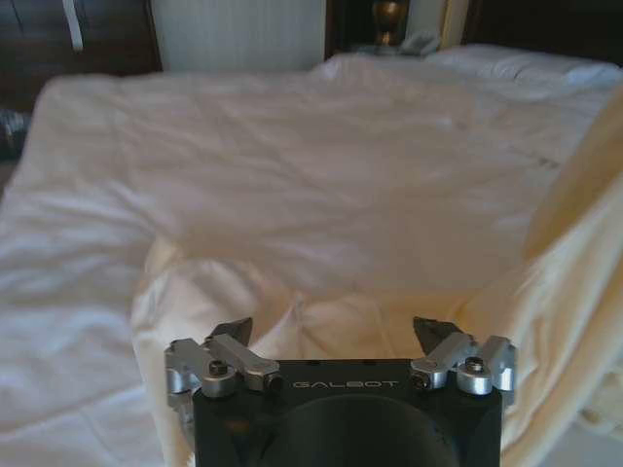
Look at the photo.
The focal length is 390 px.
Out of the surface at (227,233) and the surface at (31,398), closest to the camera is the surface at (31,398).
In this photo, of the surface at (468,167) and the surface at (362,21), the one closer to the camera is the surface at (468,167).
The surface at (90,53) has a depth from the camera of 252.3 cm.
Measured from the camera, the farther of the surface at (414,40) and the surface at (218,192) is the surface at (414,40).
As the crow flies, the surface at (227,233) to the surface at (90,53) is 266.5 cm.
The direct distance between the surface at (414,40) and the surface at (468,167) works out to 184.5 cm.
